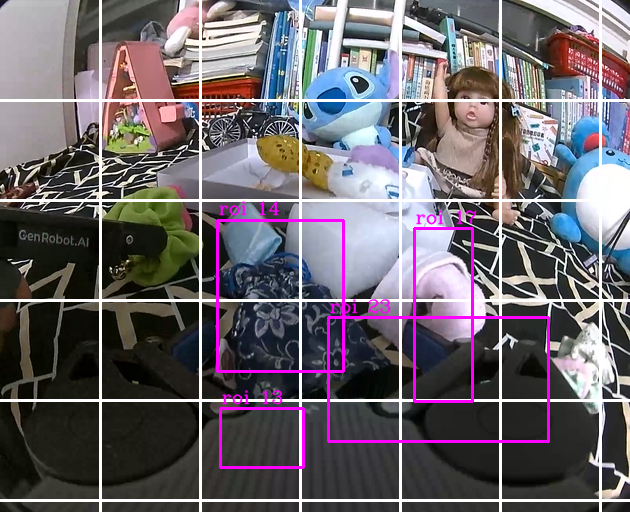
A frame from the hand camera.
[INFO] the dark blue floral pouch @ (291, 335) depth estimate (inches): 5.0
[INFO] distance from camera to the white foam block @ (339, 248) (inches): 6.7
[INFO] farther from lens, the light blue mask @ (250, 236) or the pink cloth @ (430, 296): light blue mask
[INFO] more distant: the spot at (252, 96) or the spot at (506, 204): spot at (252, 96)
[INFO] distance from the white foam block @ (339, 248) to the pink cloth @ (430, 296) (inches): 2.3
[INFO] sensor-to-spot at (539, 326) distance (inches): 6.9
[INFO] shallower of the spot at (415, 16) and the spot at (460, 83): spot at (460, 83)
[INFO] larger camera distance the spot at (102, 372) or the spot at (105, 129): spot at (105, 129)
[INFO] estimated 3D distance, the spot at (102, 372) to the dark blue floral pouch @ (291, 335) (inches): 3.2
